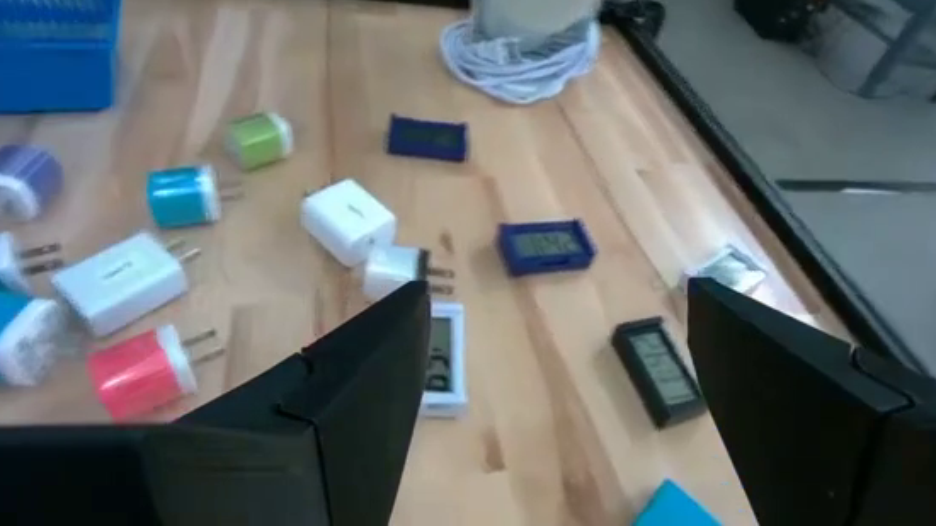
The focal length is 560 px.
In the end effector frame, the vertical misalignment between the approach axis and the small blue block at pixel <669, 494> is 6.4 in down.
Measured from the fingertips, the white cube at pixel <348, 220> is 9.8 in away.
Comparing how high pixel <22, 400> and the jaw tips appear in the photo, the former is lower.
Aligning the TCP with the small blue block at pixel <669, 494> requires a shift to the right.
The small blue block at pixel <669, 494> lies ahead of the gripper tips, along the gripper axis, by 4.2 in.
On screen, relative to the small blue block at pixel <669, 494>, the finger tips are higher.
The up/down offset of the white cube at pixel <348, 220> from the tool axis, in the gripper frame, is 2.5 in down.
